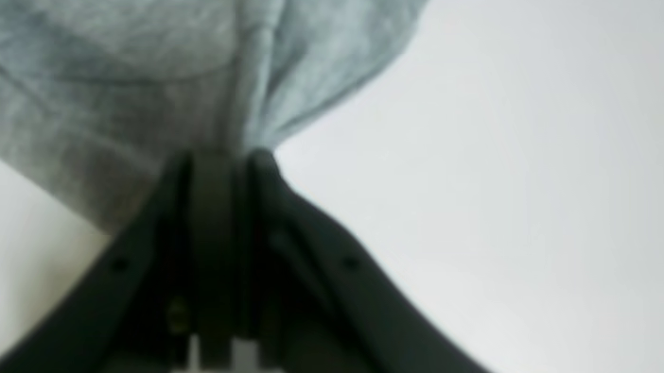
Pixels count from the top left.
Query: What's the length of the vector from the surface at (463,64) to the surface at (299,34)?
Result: 0.065 metres
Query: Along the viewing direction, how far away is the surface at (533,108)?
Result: 0.176 metres
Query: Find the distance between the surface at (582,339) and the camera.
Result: 0.167 metres
